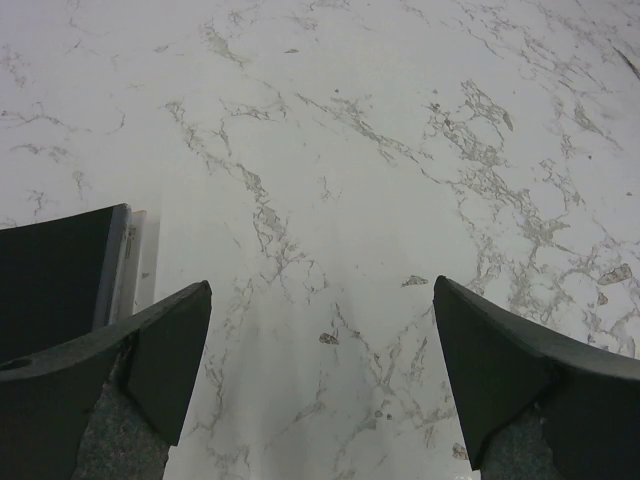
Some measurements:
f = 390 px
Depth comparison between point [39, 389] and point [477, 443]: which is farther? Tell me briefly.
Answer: Point [477, 443].
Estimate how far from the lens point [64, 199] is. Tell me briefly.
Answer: Somewhere near 25.3cm.
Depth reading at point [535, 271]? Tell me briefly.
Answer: 23.9cm, roughly.
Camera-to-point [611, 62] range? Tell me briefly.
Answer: Roughly 34.4cm.
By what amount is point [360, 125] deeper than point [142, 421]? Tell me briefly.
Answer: It's 19.9cm deeper.
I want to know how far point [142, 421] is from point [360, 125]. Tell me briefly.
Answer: Around 24.9cm, point to point.
